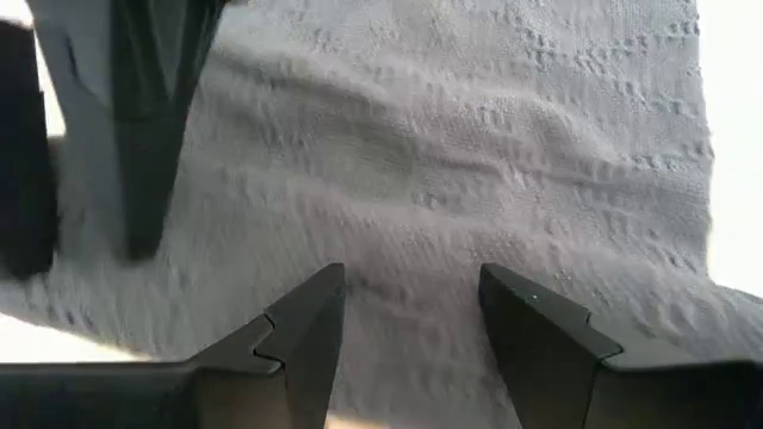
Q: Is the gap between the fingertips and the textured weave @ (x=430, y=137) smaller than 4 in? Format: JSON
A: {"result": true}
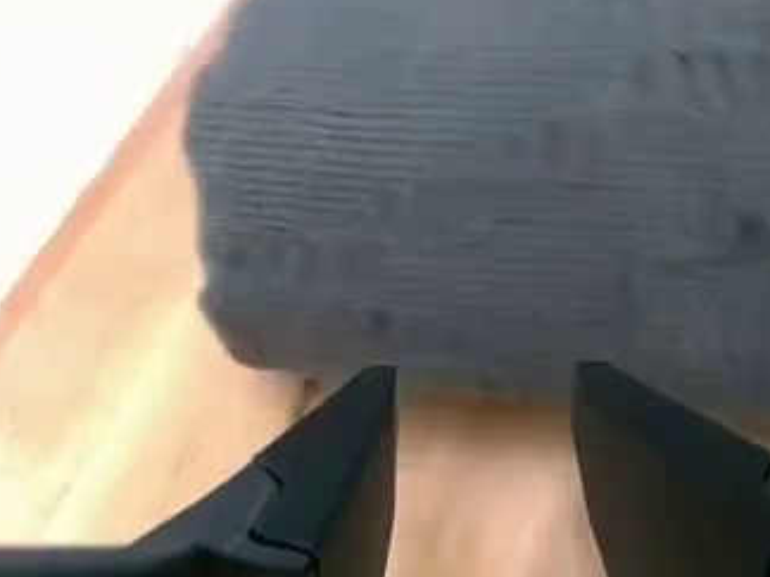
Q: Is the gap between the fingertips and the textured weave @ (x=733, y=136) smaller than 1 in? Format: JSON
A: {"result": false}
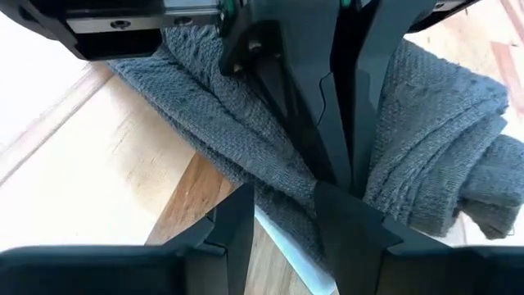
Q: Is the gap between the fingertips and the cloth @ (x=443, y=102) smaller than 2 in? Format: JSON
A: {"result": false}
